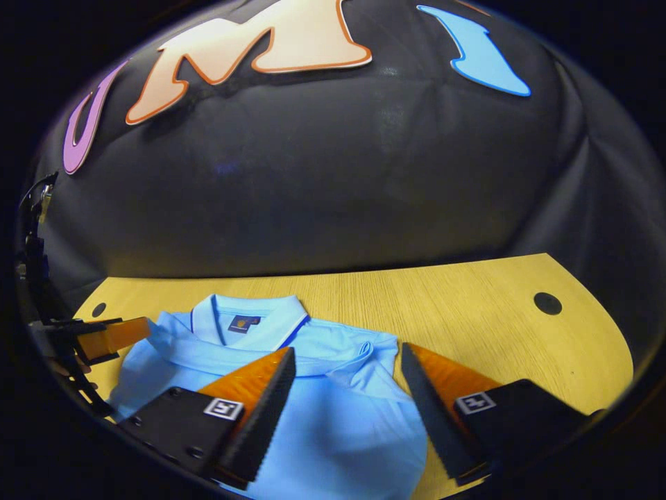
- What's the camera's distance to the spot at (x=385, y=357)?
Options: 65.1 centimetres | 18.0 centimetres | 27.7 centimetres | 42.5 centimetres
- 18.0 centimetres
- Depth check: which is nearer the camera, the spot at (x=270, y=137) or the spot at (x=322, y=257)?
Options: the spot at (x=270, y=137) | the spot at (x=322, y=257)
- the spot at (x=270, y=137)
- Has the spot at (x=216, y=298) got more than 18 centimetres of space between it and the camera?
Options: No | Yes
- Yes
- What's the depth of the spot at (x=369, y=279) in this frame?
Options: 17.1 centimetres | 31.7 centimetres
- 31.7 centimetres
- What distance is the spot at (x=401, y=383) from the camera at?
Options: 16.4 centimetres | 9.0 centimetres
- 16.4 centimetres
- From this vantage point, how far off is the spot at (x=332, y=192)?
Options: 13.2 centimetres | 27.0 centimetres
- 27.0 centimetres
